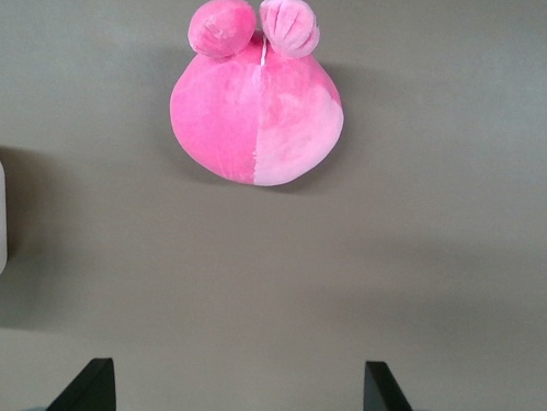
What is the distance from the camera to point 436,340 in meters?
0.588

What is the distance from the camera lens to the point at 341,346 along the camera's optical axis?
593 millimetres

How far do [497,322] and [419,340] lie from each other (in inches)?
4.32

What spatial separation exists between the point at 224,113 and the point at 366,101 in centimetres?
21.0

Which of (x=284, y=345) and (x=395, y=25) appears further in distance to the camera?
(x=284, y=345)

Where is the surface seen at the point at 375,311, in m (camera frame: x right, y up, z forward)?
(0.141, -0.147, 0.583)

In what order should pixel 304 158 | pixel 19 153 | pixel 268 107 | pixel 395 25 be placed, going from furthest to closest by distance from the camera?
pixel 19 153 → pixel 395 25 → pixel 304 158 → pixel 268 107

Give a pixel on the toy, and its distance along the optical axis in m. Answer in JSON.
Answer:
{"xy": [255, 118], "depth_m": 0.396}

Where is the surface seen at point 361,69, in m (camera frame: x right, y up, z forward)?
(0.108, 0.167, 0.524)

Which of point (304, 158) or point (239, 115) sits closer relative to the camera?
point (239, 115)

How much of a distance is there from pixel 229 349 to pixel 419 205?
12.91 inches

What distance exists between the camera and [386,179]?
548 millimetres

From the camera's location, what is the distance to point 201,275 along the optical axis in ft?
1.896

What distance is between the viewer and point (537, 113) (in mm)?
529

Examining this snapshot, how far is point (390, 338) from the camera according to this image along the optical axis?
589 millimetres

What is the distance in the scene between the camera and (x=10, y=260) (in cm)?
57.9

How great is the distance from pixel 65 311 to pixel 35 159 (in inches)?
8.47

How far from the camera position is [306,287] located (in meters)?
0.578
